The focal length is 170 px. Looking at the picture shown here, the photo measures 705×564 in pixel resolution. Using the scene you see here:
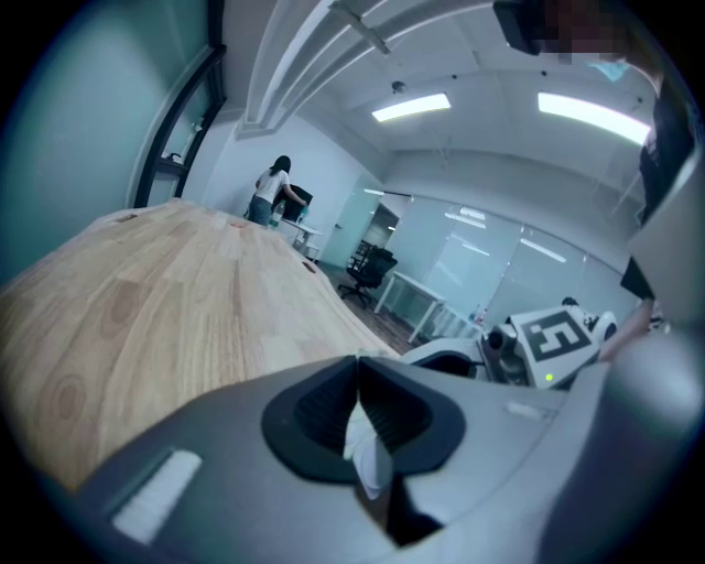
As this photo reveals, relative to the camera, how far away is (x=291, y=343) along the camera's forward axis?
248mm

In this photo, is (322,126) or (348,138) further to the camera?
(348,138)

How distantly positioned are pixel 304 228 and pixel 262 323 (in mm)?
2247

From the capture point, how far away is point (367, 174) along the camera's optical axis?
3603mm

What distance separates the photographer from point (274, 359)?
0.202 meters

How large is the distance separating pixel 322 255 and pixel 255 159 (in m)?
2.360

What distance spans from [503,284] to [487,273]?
12.19 inches

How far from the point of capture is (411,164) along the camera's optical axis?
3491 mm

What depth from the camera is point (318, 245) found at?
3.629 m

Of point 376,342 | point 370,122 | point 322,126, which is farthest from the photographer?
point 370,122

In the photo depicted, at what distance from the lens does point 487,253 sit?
7.411 ft

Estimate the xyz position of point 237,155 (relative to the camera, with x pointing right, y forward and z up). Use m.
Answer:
(-1.888, 1.998, 1.934)

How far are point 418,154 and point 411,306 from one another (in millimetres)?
3611

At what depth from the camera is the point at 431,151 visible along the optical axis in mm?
3122

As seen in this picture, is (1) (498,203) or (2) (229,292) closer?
(2) (229,292)

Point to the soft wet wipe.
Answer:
[371, 455]

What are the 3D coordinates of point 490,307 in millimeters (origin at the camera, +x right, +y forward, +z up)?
(2084, 2096, -499)

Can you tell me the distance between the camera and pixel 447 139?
7.916 ft
